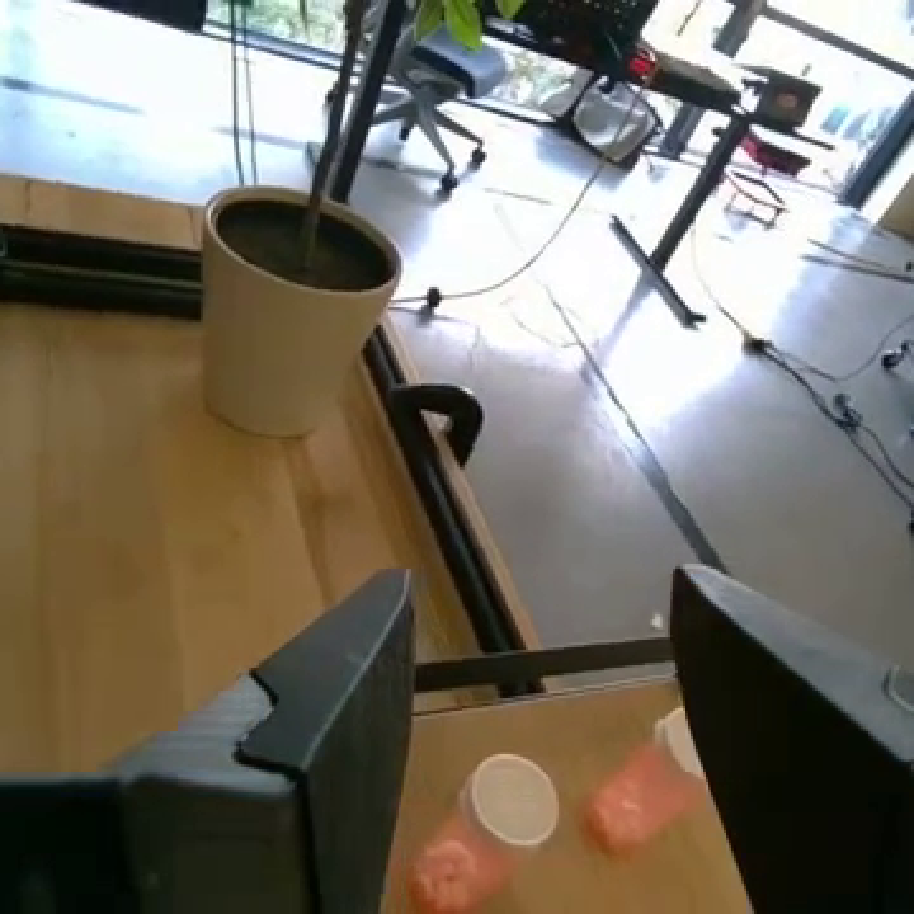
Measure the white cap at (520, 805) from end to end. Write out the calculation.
Actual span ≈ 2.6 cm
Opposite edges: (478, 770), (552, 832)
Apparent span = √((552 − 478)² + (832 − 770)²) = 97 px
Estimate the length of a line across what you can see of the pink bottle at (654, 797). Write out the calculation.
Actual span ≈ 2.5 cm
Opposite edges: (627, 759), (672, 821)
Apparent span = √((672 − 627)² + (821 − 759)²) = 77 px
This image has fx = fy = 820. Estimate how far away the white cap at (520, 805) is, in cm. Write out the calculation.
Depth = focal length × actual span ÷ apparent span = 820 × 2.6 ÷ 97 = 22.0 cm
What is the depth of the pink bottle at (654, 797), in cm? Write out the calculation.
Depth = focal length × actual span ÷ apparent span = 820 × 2.5 ÷ 77 = 26.6 cm
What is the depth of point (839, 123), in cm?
498.2
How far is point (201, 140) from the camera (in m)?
2.91
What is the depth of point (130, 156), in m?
2.65
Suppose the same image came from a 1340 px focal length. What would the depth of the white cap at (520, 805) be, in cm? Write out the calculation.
Depth = focal length × actual span ÷ apparent span = 1340 × 2.6 ÷ 97 = 35.9 cm
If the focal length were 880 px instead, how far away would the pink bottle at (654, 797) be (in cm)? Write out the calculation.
Depth = focal length × actual span ÷ apparent span = 880 × 2.5 ÷ 77 = 28.6 cm
